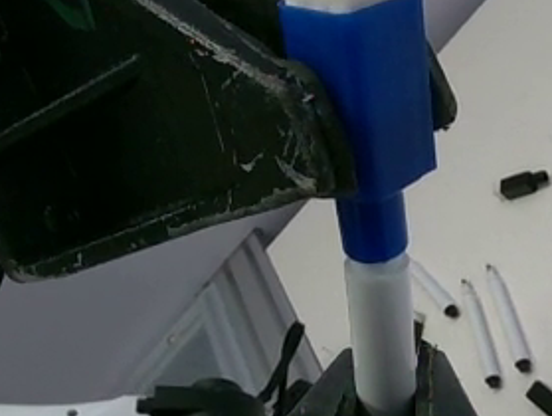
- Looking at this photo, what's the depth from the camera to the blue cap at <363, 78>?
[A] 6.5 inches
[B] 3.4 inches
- B
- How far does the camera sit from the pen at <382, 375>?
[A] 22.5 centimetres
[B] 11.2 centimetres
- B
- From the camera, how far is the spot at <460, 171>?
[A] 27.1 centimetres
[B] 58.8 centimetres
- B
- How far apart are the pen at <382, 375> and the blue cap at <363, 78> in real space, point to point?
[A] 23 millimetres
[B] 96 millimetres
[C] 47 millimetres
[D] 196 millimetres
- C
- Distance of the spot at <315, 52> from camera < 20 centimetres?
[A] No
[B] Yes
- B
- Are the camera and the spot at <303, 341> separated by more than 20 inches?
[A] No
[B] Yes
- B
